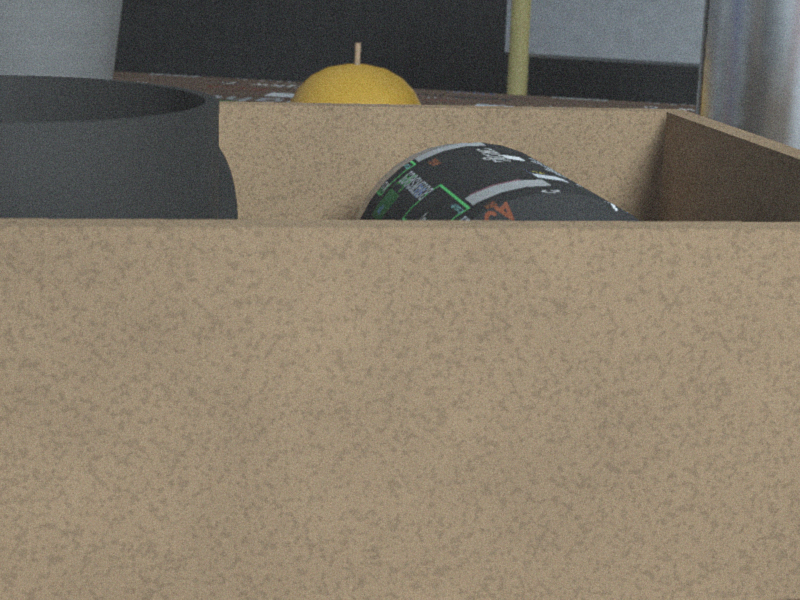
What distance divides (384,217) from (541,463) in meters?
0.126

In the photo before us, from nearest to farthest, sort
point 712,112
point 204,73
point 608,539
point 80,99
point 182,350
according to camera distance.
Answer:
point 182,350, point 608,539, point 80,99, point 712,112, point 204,73

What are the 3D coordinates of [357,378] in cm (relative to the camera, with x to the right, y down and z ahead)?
(-0.8, 1.4, 29.6)

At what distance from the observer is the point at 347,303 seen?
292 millimetres

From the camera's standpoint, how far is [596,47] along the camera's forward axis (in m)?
2.234

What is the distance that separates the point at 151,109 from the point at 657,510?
0.152 meters

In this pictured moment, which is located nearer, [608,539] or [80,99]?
[608,539]

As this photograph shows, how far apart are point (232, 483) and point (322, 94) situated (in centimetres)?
46.9

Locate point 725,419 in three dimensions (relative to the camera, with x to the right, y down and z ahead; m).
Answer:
(0.063, 0.023, 0.311)

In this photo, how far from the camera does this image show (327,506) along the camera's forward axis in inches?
11.83

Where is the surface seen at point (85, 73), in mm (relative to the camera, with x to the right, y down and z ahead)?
(-120, -87, 617)

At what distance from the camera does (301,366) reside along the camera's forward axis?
0.962 ft

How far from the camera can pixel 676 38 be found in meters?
2.200

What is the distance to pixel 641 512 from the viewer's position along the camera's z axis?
1.024 ft

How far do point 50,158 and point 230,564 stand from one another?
83 millimetres

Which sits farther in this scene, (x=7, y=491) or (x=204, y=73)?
(x=204, y=73)

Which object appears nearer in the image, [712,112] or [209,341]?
[209,341]

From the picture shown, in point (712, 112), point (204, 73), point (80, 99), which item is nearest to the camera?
point (80, 99)

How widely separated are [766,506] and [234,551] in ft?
0.342

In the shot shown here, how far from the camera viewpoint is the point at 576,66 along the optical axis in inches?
133.50

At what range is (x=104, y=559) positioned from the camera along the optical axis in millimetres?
295

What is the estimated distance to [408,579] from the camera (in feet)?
1.006
